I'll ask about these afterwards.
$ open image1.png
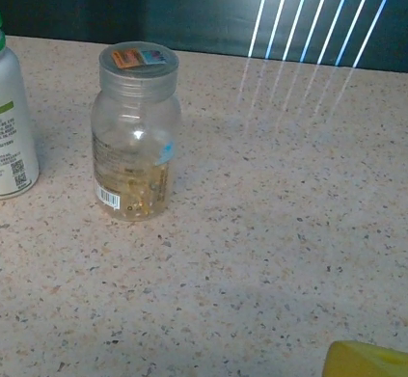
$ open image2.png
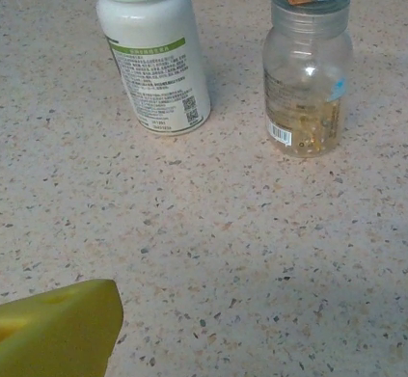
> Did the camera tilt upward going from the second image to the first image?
Yes.
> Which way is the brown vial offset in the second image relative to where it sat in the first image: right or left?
Right.
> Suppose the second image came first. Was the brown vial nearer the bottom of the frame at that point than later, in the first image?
No.
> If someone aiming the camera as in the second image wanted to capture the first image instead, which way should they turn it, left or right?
Right.
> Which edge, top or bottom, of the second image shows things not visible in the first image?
Bottom.
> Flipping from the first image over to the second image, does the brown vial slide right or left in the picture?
Right.
